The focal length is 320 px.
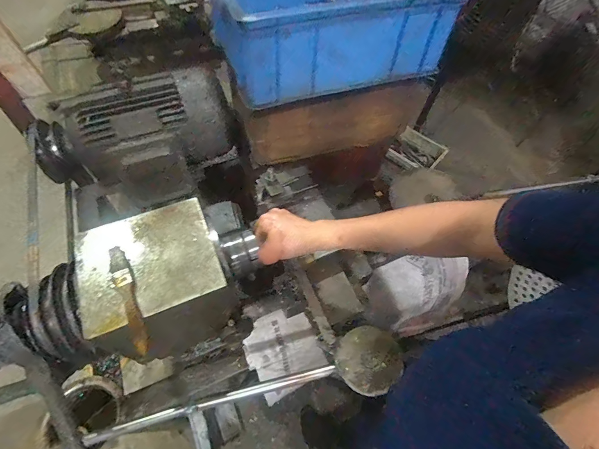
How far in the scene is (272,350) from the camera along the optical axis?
2.151ft

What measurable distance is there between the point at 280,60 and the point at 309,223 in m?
0.254

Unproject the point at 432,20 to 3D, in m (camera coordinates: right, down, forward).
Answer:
(0.221, -0.339, 0.526)

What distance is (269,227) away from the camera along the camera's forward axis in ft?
1.499

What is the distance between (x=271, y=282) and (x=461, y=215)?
33.2cm

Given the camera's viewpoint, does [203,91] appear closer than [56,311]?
No

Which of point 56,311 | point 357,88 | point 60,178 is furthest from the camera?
point 60,178

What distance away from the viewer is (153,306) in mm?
391

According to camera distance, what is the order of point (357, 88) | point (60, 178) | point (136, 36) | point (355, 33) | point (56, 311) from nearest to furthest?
point (56, 311), point (355, 33), point (357, 88), point (60, 178), point (136, 36)

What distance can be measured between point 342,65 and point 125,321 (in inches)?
19.77

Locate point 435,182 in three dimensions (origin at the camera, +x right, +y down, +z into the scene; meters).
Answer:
(0.315, -0.096, 0.733)

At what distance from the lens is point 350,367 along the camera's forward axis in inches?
19.24

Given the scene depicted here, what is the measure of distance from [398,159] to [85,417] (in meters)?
0.984

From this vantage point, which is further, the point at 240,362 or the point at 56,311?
the point at 240,362

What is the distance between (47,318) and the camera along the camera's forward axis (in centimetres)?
40.3

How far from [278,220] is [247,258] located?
0.087 metres

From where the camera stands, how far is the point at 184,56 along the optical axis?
1.158m

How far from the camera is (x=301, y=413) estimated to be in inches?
47.60

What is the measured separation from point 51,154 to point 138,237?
1.146 ft

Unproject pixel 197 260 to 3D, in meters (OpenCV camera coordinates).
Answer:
(-0.139, 0.049, 0.429)

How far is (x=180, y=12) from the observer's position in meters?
0.978

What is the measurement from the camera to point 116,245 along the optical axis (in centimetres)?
43.2
